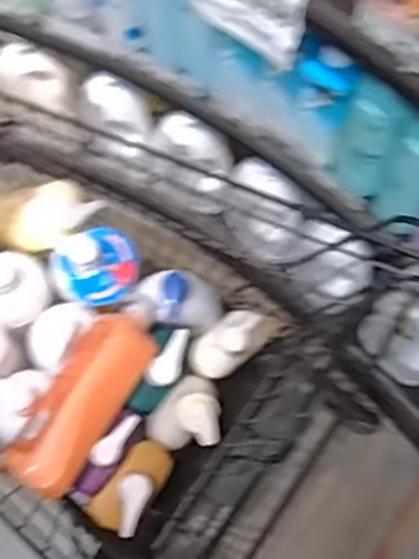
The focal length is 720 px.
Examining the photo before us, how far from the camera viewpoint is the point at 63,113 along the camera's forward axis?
4.601ft

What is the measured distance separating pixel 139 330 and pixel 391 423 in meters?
0.687

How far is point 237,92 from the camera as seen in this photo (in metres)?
1.053

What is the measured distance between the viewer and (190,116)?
1.218 m

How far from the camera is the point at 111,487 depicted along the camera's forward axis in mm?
818

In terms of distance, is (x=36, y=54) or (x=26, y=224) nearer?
(x=26, y=224)

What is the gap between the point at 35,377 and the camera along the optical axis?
0.861 metres

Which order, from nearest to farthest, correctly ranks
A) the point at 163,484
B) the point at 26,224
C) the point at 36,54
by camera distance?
the point at 163,484, the point at 26,224, the point at 36,54

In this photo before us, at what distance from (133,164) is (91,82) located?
300mm

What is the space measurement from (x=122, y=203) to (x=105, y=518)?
3.470 feet

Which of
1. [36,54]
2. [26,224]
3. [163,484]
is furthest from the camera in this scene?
[36,54]

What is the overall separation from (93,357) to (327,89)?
0.440m

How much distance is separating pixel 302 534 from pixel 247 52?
0.847 metres

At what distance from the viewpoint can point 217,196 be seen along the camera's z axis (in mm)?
1468

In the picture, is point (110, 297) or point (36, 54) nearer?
point (110, 297)

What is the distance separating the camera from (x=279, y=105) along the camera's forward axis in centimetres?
101.7

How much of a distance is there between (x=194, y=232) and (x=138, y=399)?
89.1 cm

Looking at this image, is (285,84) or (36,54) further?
(36,54)

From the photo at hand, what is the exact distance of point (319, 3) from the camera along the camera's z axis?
2.555ft

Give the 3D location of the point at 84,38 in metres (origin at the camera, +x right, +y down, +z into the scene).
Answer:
(-0.205, -0.389, 1.192)

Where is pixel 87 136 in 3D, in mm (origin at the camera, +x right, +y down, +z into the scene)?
(-263, -302, 1550)

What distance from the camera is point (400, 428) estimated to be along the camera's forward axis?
131.1 cm

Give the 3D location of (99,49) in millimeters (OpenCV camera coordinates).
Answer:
(-181, -375, 1198)
